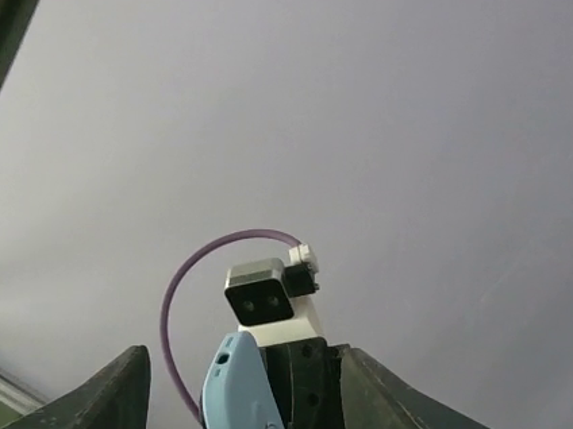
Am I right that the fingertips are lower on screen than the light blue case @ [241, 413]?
No.

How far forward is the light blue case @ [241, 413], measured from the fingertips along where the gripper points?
Approximately 3.2 centimetres.

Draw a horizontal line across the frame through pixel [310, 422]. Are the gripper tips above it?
Yes.

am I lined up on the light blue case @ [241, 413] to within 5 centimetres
No

